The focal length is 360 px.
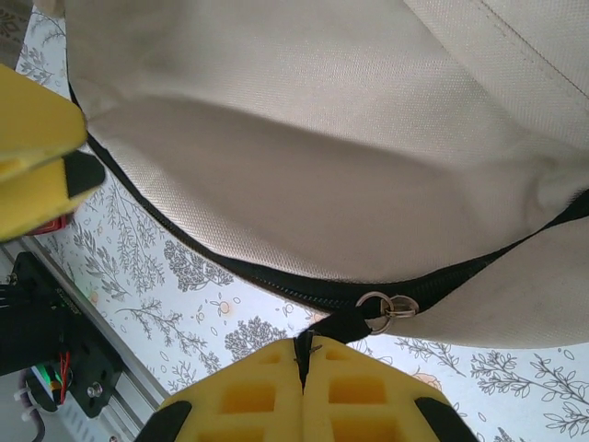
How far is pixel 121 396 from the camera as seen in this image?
0.336 meters

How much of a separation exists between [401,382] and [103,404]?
372 millimetres

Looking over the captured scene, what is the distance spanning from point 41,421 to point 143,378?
0.585 feet

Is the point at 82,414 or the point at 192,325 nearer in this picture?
the point at 192,325

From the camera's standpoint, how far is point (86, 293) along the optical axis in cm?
36.0

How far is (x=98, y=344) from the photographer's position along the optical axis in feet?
1.107

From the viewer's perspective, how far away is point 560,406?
0.177 meters

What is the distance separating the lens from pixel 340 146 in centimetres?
18.1

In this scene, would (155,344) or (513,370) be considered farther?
(155,344)

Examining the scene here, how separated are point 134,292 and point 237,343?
12.0cm

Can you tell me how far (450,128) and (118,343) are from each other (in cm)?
33.5

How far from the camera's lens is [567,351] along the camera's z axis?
0.575 feet

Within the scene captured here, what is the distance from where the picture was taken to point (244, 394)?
7.1cm

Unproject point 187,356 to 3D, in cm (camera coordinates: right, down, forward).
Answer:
(-9.1, 11.2, 29.5)

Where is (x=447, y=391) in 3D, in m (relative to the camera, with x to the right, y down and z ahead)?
(0.085, 0.096, 0.201)

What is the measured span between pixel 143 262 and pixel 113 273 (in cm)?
4.3

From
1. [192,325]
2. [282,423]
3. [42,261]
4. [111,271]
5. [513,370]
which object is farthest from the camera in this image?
[42,261]

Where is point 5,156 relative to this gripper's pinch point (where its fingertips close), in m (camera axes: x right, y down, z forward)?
(-0.091, -0.055, 0.015)

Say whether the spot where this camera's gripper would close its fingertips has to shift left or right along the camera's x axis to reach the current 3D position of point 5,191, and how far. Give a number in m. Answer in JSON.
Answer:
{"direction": "left", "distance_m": 0.145}

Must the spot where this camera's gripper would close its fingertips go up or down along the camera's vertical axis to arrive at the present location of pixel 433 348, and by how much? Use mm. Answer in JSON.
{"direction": "down", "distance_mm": 37}

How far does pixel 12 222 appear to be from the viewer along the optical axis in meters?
0.177

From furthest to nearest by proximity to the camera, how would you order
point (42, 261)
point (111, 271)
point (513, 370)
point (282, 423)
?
point (42, 261), point (111, 271), point (513, 370), point (282, 423)

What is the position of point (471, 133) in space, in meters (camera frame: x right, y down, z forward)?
(0.083, -0.042, 0.169)

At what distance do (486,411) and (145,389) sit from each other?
10.79 inches

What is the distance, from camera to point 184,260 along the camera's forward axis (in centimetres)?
29.6

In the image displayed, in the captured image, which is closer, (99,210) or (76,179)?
(76,179)

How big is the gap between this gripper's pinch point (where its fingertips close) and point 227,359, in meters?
0.202
